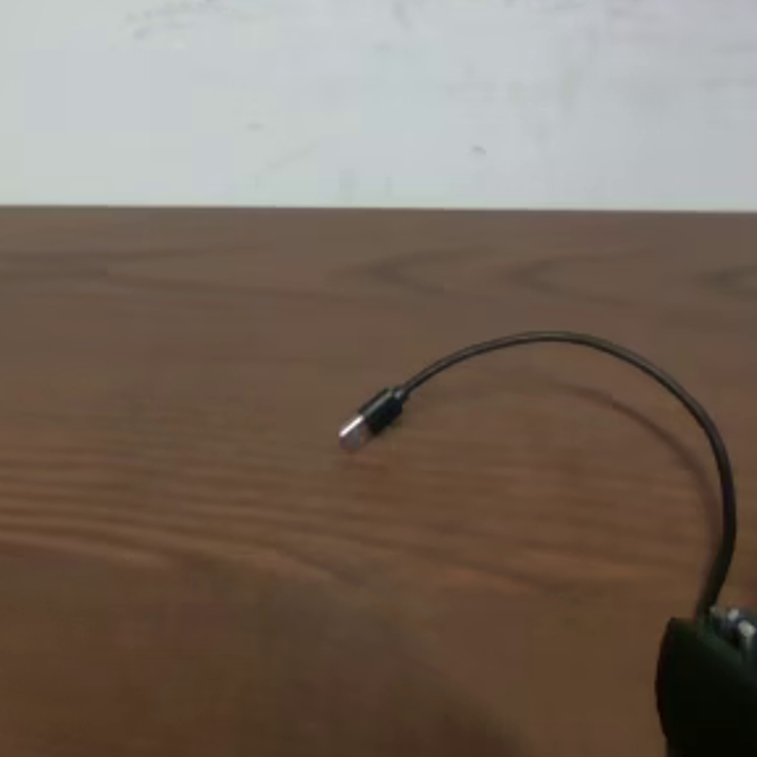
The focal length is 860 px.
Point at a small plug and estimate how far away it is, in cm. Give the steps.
Location: (377, 411)
Endpoints: (343, 448), (401, 391)
Span in pixels = √((401 − 343)² + (448 − 391)²) = 81 px
Actual span ≈ 3.7 cm
Depth = focal length × actual span / span in pixels = 860 × 3.7 / 81 = 39.3 cm
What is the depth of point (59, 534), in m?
0.347
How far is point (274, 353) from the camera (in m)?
0.454
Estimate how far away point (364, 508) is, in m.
0.350
